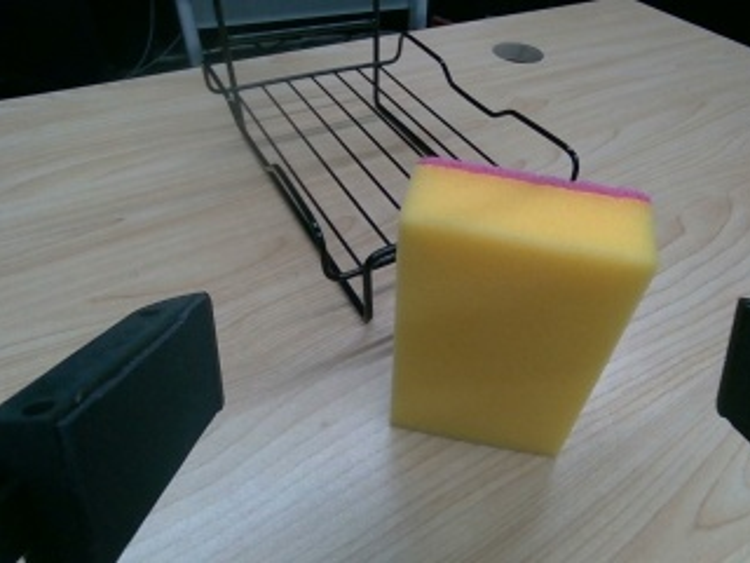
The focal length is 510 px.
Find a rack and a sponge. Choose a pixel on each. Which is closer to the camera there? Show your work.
Rack: at (338, 125), depth ≈ 37.3 cm
Sponge: at (526, 247), depth ≈ 13.5 cm
Compare the depths: 13.5 < 37.3
Closer: sponge
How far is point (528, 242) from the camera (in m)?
0.13
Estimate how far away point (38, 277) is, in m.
0.25
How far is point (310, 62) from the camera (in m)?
0.44
